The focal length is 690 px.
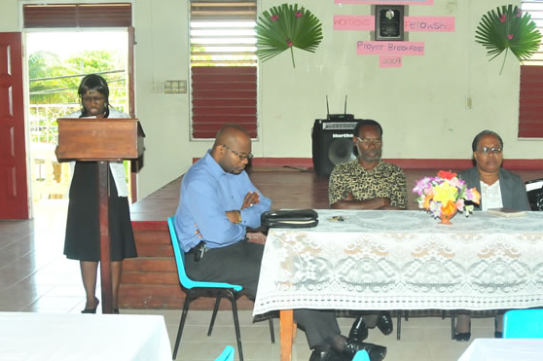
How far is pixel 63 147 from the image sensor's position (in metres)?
3.08

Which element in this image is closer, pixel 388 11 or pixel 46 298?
pixel 46 298

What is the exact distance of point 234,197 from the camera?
4022mm

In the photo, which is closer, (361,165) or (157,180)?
(361,165)

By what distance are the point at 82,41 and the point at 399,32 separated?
6.16 meters

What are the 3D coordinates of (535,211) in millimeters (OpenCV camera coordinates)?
(1605, 188, 4121)

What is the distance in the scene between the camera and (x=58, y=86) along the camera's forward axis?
1293 centimetres

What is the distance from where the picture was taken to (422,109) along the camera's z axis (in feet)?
28.3

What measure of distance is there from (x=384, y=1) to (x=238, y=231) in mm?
5405

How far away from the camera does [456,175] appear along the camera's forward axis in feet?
13.3

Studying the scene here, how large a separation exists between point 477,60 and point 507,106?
0.69 meters

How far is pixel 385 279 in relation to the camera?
11.4 feet

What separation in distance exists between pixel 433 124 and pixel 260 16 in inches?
99.6

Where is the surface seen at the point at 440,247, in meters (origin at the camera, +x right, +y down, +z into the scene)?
(0.85, 0.34, 3.46)

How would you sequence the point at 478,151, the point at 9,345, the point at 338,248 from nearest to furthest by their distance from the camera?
the point at 9,345 < the point at 338,248 < the point at 478,151

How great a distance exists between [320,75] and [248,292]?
5.26m

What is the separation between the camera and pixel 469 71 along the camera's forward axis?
852 centimetres

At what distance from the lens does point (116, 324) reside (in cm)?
227

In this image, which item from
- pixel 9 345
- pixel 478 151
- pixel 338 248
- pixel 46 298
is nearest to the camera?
pixel 9 345

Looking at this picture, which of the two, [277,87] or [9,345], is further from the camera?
[277,87]

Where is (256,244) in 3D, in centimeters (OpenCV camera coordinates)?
(-9, 37, 402)

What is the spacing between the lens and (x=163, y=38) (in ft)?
28.5

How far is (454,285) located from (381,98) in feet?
17.7
